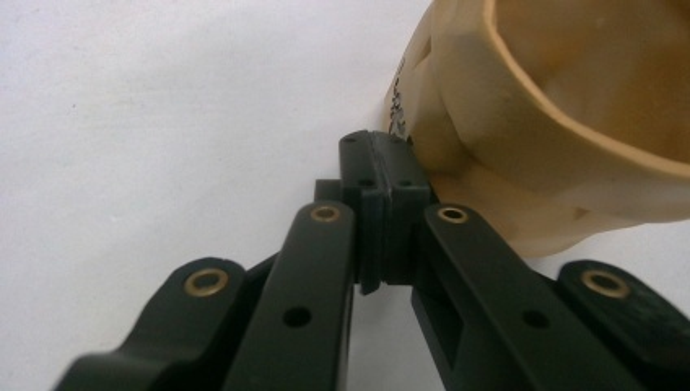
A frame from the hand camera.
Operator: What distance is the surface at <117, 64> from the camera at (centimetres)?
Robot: roughly 13.5 cm
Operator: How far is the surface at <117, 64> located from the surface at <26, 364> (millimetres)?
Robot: roughly 104 mm
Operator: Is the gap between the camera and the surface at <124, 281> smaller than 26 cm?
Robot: yes
